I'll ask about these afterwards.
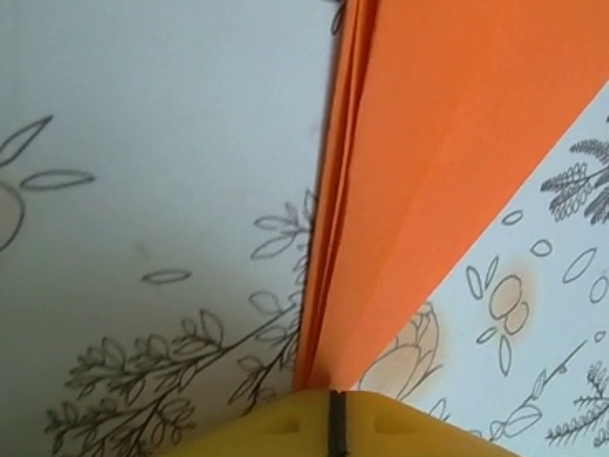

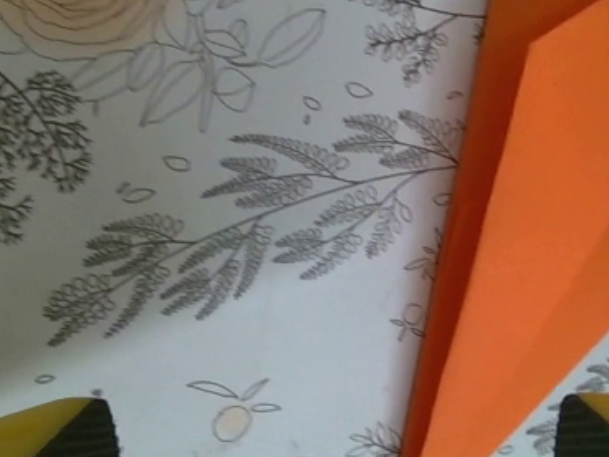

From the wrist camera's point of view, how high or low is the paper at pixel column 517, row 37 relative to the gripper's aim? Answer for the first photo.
According to the wrist camera, the paper at pixel column 517, row 37 sits relative to the claw's center line at 4.9 centimetres up.
